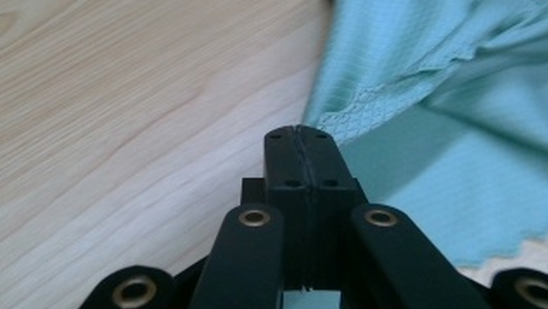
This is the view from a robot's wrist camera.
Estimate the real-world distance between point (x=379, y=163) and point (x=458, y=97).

4.4 centimetres

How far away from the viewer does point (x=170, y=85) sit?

16.1 centimetres

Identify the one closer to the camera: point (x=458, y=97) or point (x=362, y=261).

point (x=362, y=261)

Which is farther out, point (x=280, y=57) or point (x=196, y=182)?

point (x=280, y=57)

